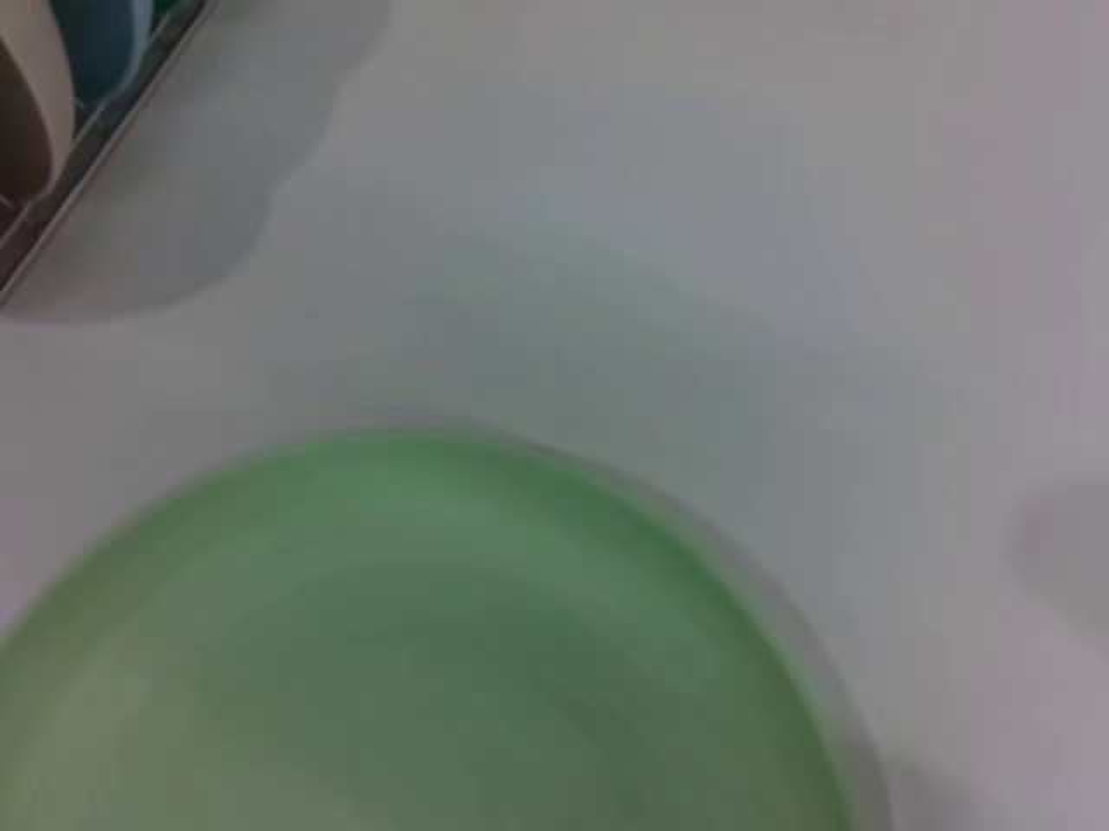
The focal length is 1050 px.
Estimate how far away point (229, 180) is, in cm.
31.2
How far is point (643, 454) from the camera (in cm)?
25.7
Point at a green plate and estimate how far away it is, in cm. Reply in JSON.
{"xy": [371, 631], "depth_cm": 24.7}
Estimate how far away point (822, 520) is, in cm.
24.3
